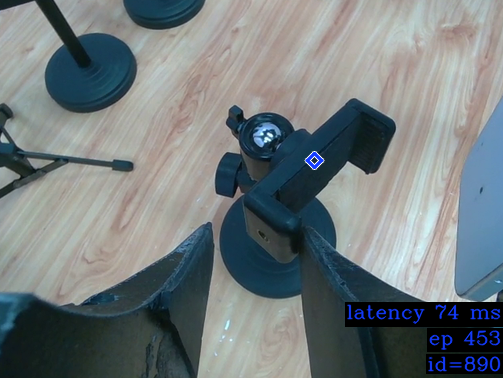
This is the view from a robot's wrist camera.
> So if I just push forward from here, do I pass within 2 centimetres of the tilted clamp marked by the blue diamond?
No.
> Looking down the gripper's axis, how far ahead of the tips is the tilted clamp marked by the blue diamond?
1.8 centimetres.
